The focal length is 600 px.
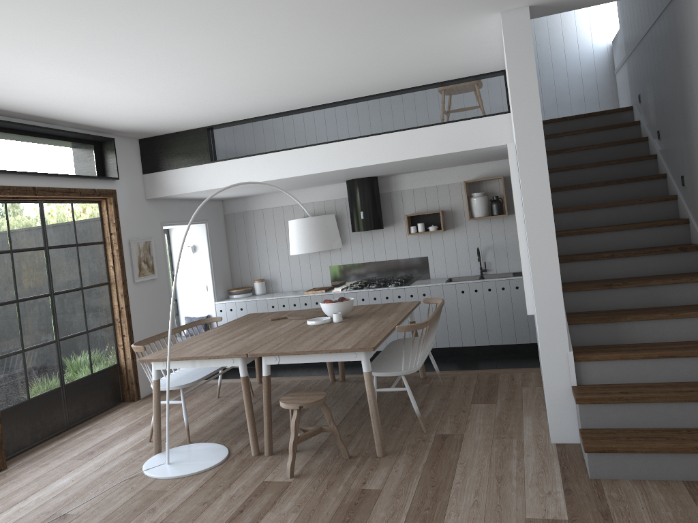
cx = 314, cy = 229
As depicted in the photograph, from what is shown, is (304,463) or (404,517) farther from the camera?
(304,463)

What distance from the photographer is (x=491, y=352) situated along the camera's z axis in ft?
23.1

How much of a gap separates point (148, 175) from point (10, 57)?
3245 millimetres

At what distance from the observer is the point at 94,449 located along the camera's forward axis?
4.94 metres

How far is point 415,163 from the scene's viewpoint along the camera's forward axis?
254 inches

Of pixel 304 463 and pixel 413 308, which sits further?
pixel 413 308

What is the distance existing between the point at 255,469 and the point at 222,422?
1.21 metres

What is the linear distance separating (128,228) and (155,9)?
3726 mm

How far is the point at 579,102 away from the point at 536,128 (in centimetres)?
378

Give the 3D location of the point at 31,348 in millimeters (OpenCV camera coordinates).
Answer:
(-2478, 1044, 5276)

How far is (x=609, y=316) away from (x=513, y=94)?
164cm

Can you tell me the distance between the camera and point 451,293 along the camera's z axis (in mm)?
7163

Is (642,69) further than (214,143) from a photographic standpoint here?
No

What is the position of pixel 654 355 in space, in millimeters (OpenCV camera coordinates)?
(2111, 786, 3737)

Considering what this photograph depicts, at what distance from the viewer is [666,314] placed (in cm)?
395

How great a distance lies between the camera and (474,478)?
11.7 ft

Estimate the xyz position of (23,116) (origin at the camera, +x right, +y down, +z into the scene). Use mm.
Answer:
(-2500, -973, 5174)

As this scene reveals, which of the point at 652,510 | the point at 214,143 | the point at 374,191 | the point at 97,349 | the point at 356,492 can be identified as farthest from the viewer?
the point at 374,191

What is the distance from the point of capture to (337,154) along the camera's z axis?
616cm

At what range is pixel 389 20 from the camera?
3.83m

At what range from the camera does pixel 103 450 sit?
489cm

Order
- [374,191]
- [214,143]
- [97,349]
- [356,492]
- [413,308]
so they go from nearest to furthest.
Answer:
1. [356,492]
2. [413,308]
3. [97,349]
4. [214,143]
5. [374,191]

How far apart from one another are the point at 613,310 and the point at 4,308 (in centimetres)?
479
